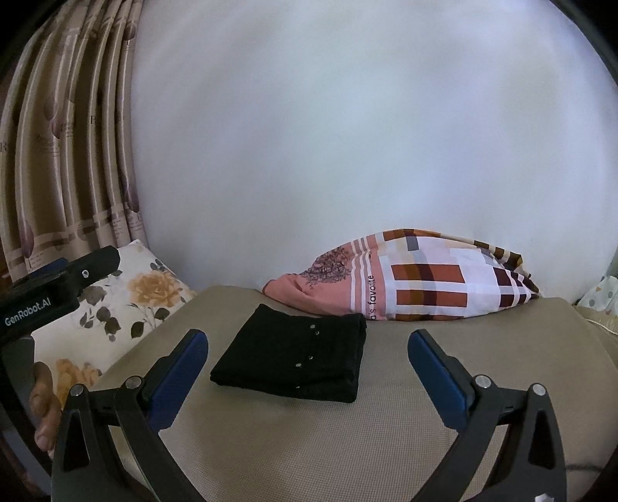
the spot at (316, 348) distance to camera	16.4 inches.
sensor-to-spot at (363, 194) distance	25.2 inches.
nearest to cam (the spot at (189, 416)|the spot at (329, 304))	The spot at (189, 416).
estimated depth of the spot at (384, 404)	12.4 inches.
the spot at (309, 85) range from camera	21.8 inches.
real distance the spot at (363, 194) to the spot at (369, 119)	8.6 inches.
